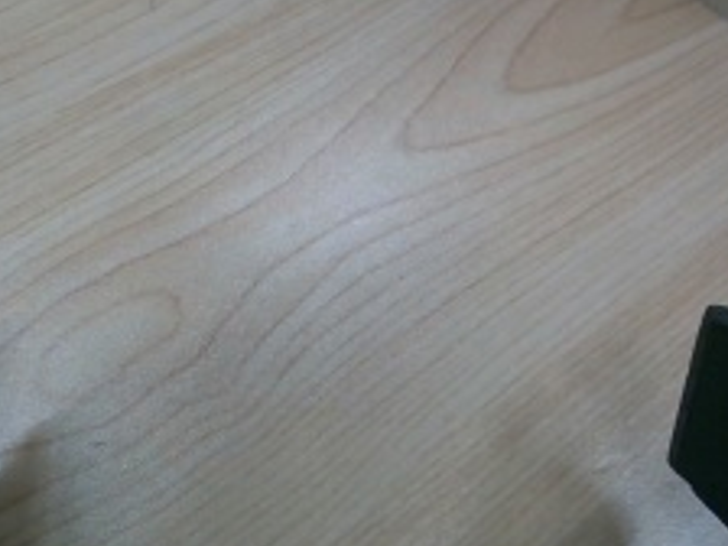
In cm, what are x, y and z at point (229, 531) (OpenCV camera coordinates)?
(-1.9, 3.5, 9.3)

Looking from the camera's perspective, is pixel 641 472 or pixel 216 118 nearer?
pixel 641 472

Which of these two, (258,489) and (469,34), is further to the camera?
(469,34)

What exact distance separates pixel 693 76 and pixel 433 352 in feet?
0.299

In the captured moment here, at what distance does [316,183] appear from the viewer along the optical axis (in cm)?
12.8

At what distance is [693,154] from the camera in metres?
0.147

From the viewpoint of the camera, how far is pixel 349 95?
14.0cm

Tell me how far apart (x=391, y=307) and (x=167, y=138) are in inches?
2.04

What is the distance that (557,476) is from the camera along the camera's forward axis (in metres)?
0.107

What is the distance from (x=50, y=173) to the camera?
11.9 centimetres

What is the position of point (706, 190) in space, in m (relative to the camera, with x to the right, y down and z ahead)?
(0.063, -0.015, 0.143)

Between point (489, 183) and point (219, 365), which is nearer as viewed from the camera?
point (219, 365)

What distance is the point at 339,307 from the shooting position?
0.115 m

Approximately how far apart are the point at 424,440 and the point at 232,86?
7.7cm

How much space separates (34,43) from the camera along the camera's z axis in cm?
13.4

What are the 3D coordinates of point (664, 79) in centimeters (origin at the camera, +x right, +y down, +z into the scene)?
(6.1, -4.0, 15.8)

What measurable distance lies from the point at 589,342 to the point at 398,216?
0.124ft

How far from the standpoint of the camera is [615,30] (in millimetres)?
164

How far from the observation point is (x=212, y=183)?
124 mm

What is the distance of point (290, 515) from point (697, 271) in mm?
84

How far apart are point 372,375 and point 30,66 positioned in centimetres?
8.9

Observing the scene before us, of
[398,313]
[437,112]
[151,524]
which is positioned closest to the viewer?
[151,524]

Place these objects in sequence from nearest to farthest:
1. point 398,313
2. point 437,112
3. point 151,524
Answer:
point 151,524, point 398,313, point 437,112
